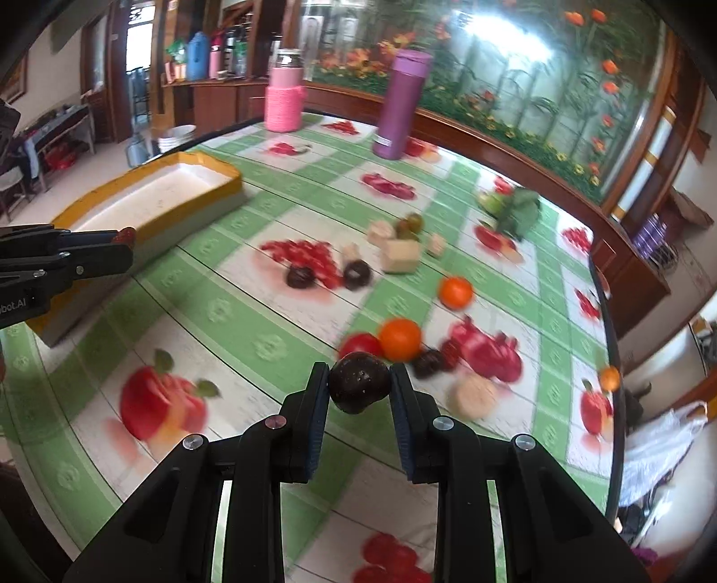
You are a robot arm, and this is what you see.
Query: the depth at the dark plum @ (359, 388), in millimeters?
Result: 107 mm
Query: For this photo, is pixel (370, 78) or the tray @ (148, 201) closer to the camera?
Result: the tray @ (148, 201)
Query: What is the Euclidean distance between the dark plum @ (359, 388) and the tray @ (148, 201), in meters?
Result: 0.375 m
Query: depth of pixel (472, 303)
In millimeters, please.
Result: 272 mm
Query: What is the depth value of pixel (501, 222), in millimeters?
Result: 361 mm
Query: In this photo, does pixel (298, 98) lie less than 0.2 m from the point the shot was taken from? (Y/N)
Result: N
